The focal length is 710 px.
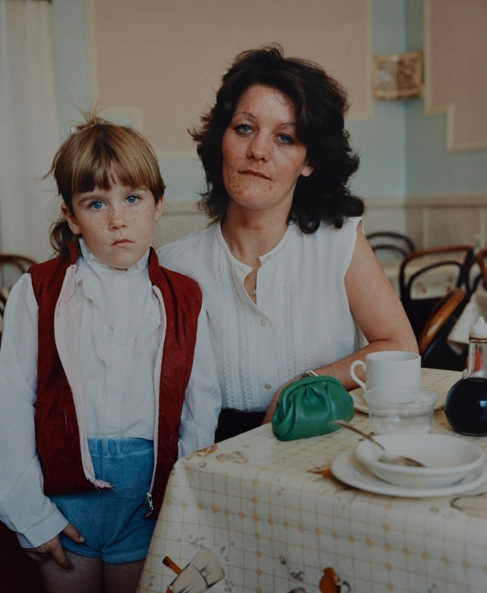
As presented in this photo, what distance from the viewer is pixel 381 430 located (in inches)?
46.1

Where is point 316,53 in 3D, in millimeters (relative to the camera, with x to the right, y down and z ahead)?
(606, -2003, 5824)

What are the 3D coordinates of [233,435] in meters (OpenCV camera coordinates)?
(-0.03, 0.34, 1.75)

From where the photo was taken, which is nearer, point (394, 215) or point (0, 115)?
point (0, 115)

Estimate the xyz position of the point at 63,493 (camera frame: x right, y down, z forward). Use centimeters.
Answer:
(-37, 41, 146)

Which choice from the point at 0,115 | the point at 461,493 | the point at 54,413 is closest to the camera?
the point at 461,493

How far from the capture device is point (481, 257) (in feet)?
12.7

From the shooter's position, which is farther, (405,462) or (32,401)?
(32,401)

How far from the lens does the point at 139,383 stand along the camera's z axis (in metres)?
1.47

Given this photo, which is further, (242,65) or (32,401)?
(242,65)

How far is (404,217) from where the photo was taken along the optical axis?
6.30 meters

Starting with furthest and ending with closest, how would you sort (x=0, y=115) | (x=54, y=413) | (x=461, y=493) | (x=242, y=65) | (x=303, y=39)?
1. (x=303, y=39)
2. (x=0, y=115)
3. (x=242, y=65)
4. (x=54, y=413)
5. (x=461, y=493)

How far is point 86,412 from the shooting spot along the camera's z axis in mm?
1448

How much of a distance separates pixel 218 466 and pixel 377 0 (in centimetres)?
570

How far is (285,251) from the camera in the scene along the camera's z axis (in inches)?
72.1

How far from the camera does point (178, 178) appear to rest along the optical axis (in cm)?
543

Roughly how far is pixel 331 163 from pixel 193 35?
393cm

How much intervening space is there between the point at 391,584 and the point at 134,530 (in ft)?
2.34

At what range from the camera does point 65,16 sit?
16.6 ft

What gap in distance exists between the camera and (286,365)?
179 centimetres

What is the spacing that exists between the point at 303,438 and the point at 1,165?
4.17 m

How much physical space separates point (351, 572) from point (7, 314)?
87 cm

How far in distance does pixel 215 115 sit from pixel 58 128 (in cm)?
340
